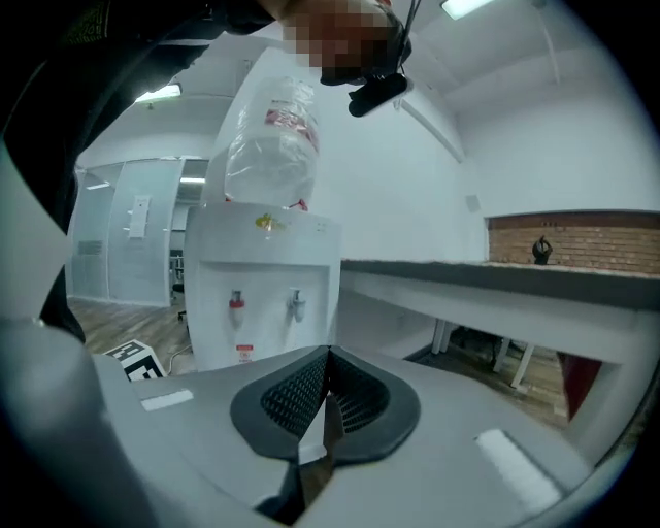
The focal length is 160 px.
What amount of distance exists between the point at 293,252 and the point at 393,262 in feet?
0.545

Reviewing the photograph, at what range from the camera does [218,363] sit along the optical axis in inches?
9.60

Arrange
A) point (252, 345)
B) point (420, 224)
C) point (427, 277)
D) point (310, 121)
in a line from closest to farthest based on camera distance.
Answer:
1. point (427, 277)
2. point (252, 345)
3. point (310, 121)
4. point (420, 224)

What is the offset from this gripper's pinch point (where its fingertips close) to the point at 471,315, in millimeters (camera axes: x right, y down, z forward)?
(165, 3, 28)

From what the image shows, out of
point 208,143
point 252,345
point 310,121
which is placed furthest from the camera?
point 208,143

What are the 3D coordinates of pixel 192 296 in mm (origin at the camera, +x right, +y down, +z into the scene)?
(-238, 53, 214)

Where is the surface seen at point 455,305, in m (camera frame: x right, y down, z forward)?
(0.149, 0.048, 0.154)

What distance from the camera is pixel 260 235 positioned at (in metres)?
0.239

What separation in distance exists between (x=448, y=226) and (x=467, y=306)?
52.36 inches

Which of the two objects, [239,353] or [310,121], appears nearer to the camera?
[239,353]

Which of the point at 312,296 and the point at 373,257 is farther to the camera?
the point at 373,257

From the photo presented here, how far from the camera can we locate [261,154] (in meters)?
0.264

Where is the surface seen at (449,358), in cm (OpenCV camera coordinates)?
(89.8, 70.5, 90.7)

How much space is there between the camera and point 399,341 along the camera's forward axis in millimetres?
828

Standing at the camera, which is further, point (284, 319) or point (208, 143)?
point (208, 143)

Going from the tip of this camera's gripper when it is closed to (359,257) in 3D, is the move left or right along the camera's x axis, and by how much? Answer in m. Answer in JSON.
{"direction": "right", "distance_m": 0.140}

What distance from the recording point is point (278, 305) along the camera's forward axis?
0.976 feet

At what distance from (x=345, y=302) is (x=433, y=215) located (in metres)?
0.936

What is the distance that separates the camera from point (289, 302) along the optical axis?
12.03 inches

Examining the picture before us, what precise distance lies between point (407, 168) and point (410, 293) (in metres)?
0.996

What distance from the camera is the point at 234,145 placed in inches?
10.66

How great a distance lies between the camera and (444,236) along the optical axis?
1.083m

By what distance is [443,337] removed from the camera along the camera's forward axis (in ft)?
3.300

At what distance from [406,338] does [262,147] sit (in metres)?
1.103

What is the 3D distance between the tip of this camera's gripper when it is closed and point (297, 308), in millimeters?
170

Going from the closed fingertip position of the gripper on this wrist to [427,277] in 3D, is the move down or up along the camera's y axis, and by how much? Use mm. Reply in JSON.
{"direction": "up", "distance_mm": 36}

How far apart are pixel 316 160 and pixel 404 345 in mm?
1051
